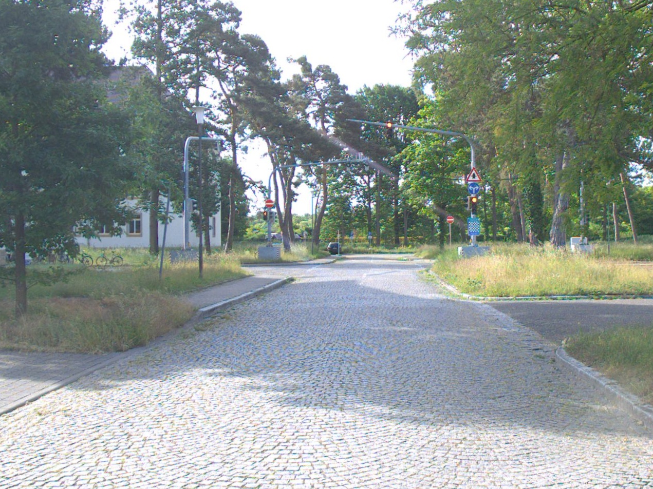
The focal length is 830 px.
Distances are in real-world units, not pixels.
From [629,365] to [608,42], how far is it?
3829mm

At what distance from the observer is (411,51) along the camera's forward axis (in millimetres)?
12344

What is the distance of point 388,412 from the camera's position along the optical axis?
24.5 feet

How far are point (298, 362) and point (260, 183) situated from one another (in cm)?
5257

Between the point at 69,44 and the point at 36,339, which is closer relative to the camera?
the point at 36,339

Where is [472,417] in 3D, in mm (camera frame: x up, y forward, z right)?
(-1450, 7216, 1281)

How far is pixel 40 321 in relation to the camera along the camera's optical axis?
48.6 feet

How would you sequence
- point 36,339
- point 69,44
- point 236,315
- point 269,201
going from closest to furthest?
point 36,339, point 69,44, point 236,315, point 269,201

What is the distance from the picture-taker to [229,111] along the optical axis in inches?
2284

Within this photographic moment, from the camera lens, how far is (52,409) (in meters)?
8.48

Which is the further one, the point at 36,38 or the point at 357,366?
the point at 36,38

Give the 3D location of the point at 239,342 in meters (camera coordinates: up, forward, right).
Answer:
(-1.45, 13.03, -1.34)

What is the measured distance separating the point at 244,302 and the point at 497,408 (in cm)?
1553

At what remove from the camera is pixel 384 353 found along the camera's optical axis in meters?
11.3

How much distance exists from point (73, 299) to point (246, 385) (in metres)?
9.69

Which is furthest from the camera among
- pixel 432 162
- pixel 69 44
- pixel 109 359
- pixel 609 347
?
pixel 432 162

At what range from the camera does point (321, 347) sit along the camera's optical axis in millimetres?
12073

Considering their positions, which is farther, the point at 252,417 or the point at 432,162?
the point at 432,162

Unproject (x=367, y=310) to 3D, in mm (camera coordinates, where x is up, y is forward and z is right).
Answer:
(-1386, 18160, 900)

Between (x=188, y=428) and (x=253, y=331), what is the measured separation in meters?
7.56

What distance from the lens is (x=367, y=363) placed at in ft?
34.1

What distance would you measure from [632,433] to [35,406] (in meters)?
5.96

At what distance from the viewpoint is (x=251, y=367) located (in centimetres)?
1036
